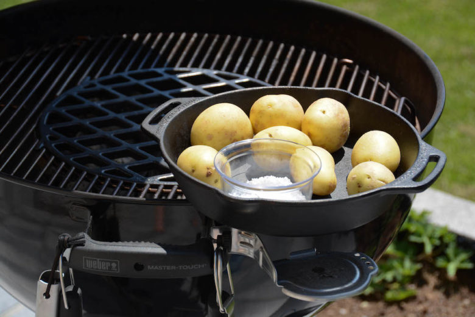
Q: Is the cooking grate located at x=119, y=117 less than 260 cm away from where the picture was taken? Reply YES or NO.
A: YES
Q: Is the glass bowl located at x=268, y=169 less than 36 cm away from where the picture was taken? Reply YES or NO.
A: NO
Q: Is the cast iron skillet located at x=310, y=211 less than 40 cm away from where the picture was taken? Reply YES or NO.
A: NO
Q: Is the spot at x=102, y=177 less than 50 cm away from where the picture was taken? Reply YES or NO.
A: NO
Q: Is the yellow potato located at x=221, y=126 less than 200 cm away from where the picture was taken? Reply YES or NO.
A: YES
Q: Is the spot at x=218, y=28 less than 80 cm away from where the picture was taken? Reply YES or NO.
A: NO
